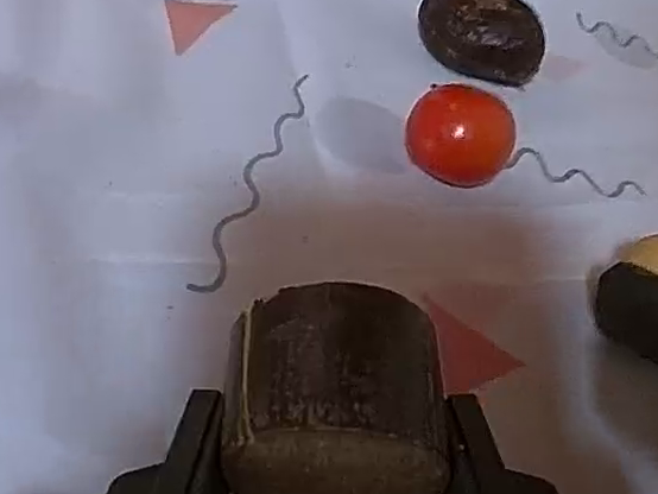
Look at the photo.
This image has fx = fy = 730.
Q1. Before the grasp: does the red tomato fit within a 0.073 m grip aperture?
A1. Yep.

